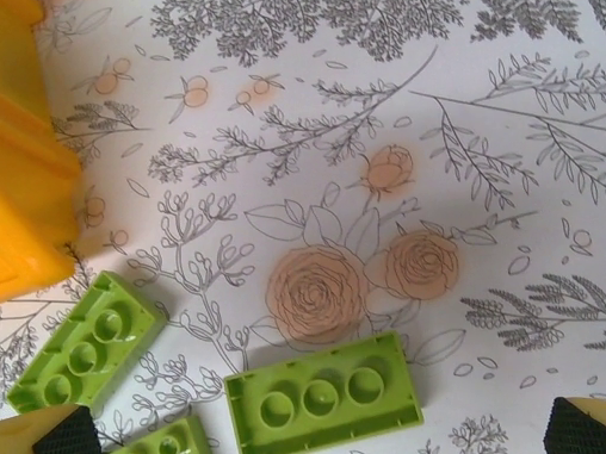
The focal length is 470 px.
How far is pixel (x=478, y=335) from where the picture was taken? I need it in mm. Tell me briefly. 161 mm, roughly.
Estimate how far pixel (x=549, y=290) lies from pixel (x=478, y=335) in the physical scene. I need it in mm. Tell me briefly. Around 29 mm.
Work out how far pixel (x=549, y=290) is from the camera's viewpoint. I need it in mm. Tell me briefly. Around 159 mm.
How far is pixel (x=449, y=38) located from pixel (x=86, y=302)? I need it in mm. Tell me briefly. I get 180 mm.
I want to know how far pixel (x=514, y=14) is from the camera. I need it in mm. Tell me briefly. Looks like 186 mm.
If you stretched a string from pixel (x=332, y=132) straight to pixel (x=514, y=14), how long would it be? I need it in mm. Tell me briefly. Best guess: 87 mm.
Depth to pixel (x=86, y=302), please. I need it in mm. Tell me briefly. About 186 mm.
